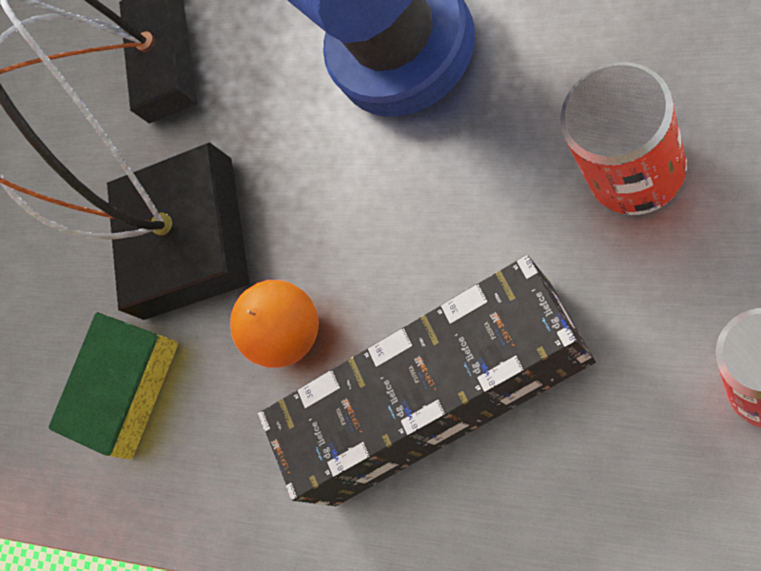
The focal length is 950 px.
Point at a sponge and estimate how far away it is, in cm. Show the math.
Location: (112, 386)
Endpoints: (88, 447), (136, 326)
Apparent span = √((136 − 88)² + (447 − 326)²) = 130 px
Real span ≈ 11.1 cm
Distance from the camera = focal length × real span ÷ apparent span = 950 × 11.1 ÷ 130 = 81.1 cm
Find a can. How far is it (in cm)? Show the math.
Location: (625, 137)
Endpoints: (572, 152), (678, 126)
Apparent span = √((678 − 572)² + (152 − 126)²) = 109 px
Real span ≈ 7.2 cm
Distance from the camera = focal length × real span ÷ apparent span = 950 × 7.2 ÷ 109 = 62.8 cm
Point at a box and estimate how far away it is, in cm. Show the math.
Location: (425, 385)
Endpoints: (279, 469), (564, 306)
Apparent span = √((564 − 279)² + (469 − 306)²) = 328 px
Real span ≈ 23.6 cm
Distance from the camera = focal length × real span ÷ apparent span = 950 × 23.6 ÷ 328 = 68.4 cm
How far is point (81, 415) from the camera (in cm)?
82.0
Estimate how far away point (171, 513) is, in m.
0.80
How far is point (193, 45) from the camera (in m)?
0.93
